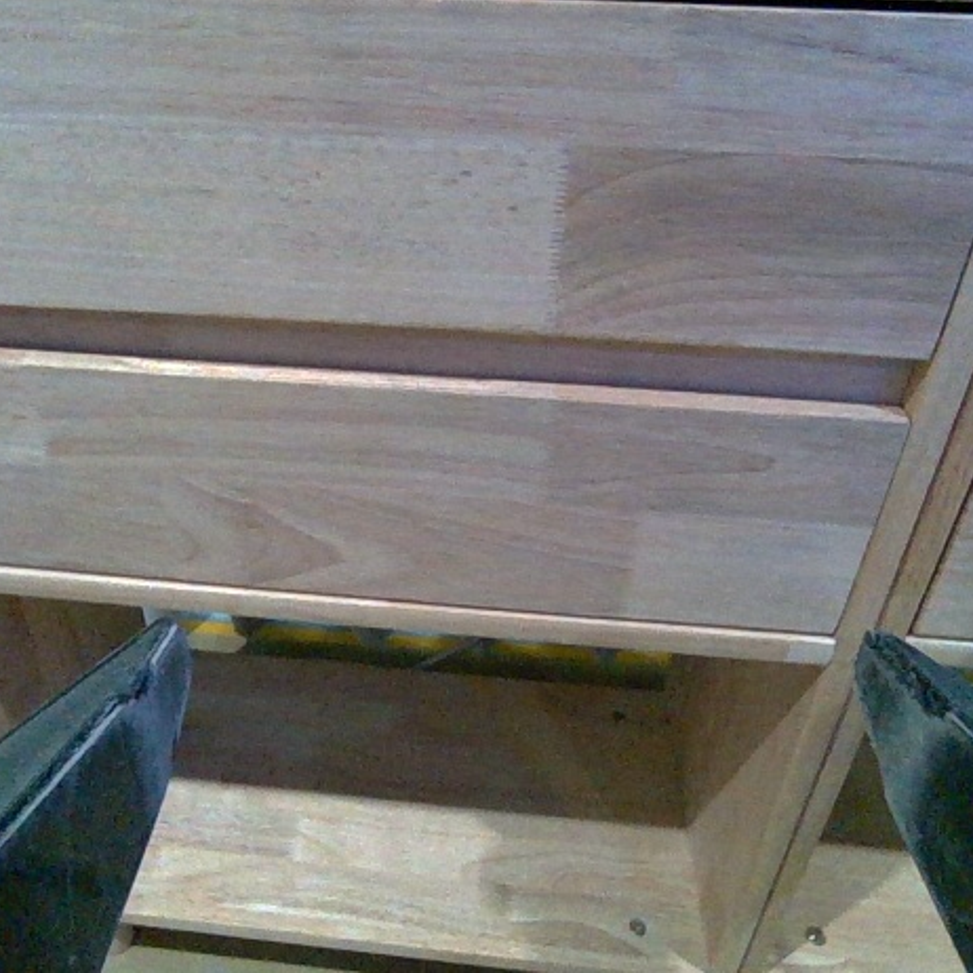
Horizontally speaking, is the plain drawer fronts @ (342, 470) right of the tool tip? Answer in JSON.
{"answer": false}
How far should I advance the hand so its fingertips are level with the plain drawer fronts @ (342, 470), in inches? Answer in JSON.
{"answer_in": 11.4}
